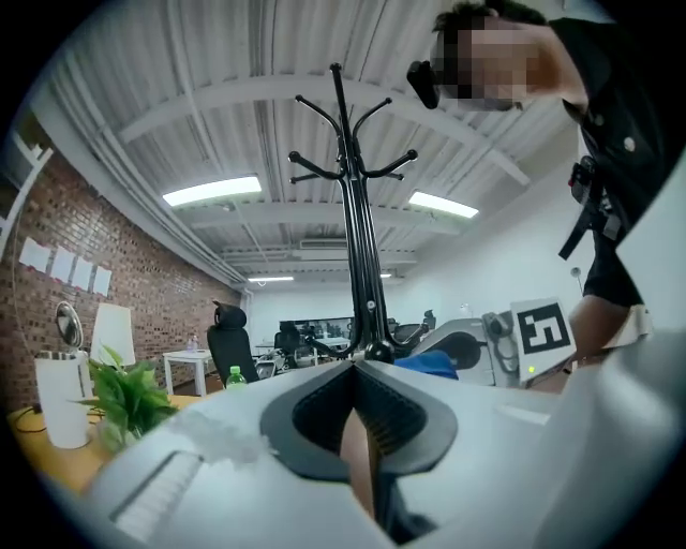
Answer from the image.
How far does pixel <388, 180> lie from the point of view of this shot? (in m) Close to 2.141 meters.
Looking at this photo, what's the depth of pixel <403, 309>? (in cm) The camera is 548.8 centimeters from pixel <403, 309>.
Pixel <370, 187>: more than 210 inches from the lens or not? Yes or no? no
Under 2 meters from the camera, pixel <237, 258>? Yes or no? no
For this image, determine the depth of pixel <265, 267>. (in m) Roughly 4.194 meters from the viewpoint.
